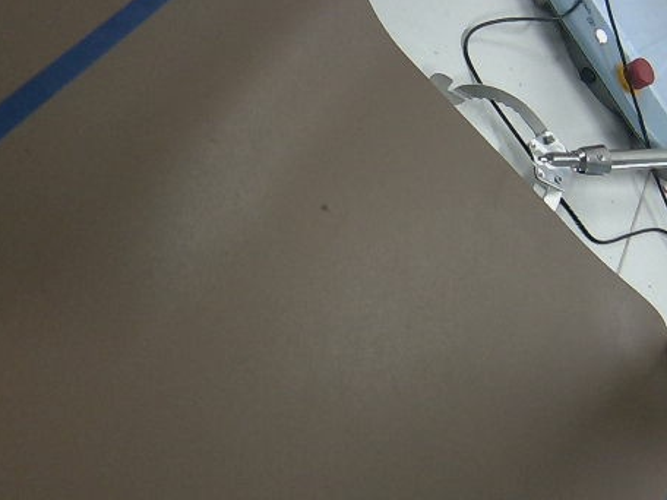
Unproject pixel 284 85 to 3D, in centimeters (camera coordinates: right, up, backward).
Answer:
(-2.4, 8.0, -32.8)

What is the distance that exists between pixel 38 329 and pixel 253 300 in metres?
0.09

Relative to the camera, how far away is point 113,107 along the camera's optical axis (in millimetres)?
277

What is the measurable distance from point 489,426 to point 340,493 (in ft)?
0.31

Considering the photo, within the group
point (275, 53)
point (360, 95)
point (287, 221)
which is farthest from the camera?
point (360, 95)

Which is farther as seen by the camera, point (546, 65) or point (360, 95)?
point (546, 65)

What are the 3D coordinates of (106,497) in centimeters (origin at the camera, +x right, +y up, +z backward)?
(-7.8, -8.5, -23.6)

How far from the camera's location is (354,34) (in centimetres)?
36.3

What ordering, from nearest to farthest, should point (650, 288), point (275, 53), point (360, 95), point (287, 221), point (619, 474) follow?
point (287, 221), point (275, 53), point (360, 95), point (619, 474), point (650, 288)

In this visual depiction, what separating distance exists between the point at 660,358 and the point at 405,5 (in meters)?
0.34

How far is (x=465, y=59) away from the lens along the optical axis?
583mm

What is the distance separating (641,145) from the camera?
67.9 cm

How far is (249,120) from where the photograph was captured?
1.022 feet

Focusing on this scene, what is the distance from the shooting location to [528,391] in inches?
14.22

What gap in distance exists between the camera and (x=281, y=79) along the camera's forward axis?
0.33 meters

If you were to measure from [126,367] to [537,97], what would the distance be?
1.615ft

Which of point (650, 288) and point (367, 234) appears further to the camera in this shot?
point (650, 288)

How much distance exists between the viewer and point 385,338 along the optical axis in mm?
320

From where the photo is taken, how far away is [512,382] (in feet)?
1.17

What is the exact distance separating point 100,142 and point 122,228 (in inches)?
1.42

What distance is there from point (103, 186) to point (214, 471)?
4.62 inches

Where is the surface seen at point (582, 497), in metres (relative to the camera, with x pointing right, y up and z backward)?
(0.132, -0.131, -0.361)

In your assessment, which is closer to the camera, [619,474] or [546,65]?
[619,474]
